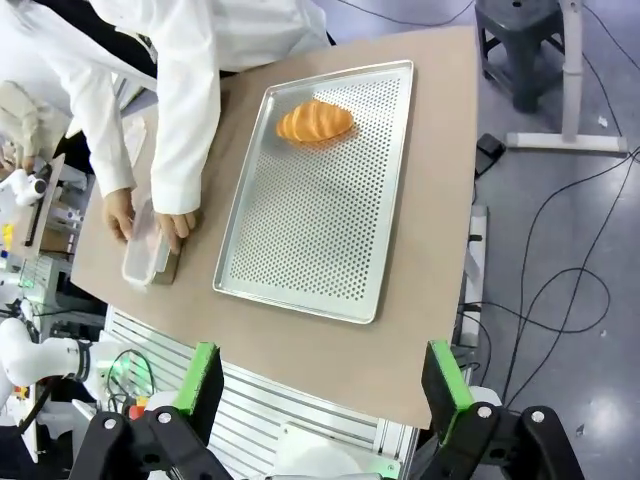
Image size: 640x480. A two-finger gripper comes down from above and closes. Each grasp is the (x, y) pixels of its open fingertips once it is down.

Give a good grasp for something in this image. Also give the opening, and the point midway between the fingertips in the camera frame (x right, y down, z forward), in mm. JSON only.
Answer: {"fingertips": [[309, 147], [327, 100]], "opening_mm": 89, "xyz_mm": [-4, -200, 564]}

